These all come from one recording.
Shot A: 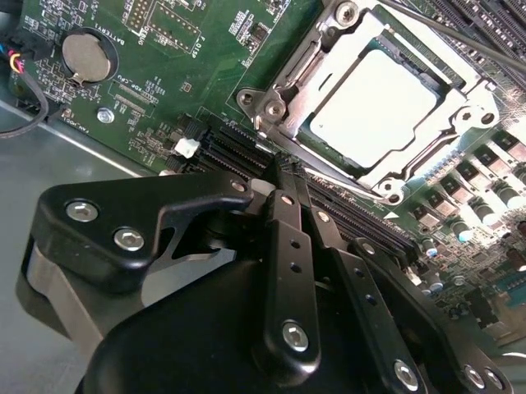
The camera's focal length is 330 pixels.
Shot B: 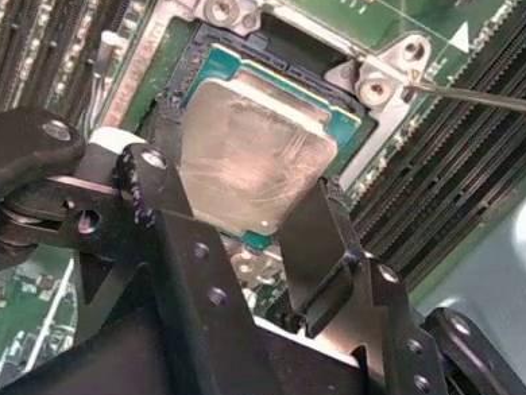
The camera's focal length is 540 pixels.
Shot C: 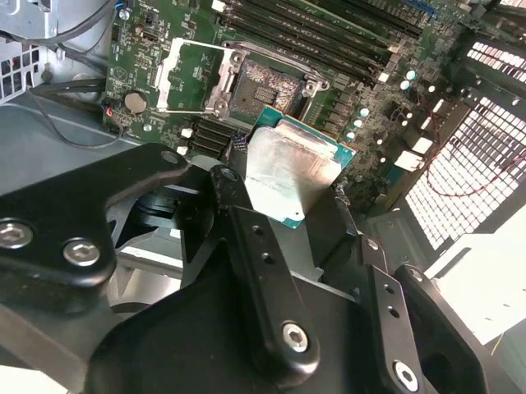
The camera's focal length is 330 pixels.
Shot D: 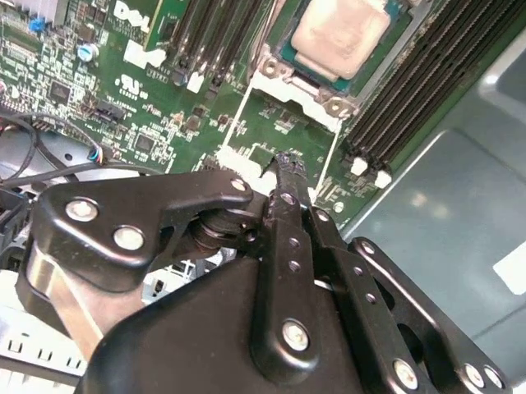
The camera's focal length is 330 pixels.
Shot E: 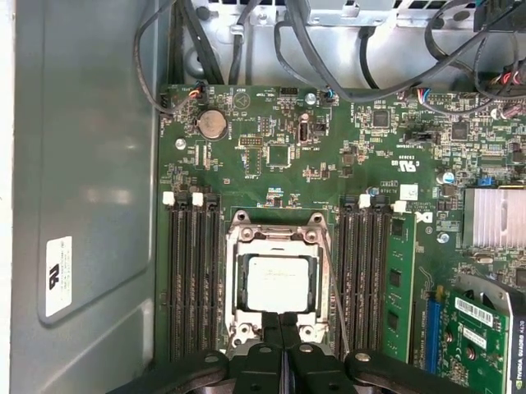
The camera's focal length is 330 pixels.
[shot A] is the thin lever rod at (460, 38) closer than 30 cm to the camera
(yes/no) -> Yes.
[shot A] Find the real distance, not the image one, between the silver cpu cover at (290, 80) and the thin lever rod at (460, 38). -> 6.9 cm.
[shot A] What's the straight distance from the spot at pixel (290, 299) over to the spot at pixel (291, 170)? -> 8.5 cm.
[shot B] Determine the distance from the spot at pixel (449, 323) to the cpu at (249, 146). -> 6.5 cm.
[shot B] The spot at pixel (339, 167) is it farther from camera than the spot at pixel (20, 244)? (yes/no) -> Yes.
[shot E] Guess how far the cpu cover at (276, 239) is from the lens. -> 23.4 cm.
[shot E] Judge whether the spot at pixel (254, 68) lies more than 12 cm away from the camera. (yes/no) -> Yes.
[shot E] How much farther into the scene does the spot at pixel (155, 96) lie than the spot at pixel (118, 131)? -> 4.7 cm.
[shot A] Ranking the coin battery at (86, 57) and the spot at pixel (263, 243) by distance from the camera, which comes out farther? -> The coin battery at (86, 57).
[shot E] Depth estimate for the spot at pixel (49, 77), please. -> 12.5 cm.
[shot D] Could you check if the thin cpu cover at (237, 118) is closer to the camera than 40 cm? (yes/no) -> Yes.
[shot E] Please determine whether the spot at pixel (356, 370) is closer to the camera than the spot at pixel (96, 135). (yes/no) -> Yes.
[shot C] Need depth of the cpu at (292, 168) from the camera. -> 14.4 cm.
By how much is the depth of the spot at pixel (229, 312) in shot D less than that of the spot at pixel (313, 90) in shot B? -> 7.9 cm.
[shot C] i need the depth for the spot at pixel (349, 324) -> 8.1 cm.
